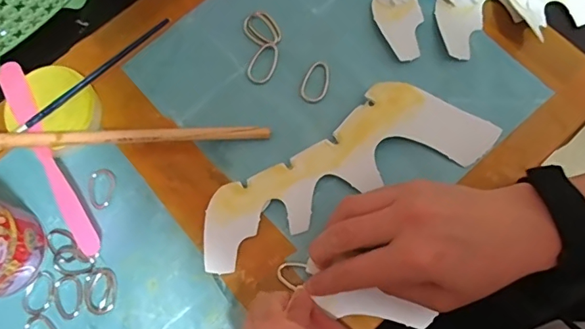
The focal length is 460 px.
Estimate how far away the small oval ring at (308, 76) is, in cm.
36.3
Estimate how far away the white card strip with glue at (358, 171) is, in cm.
34.0
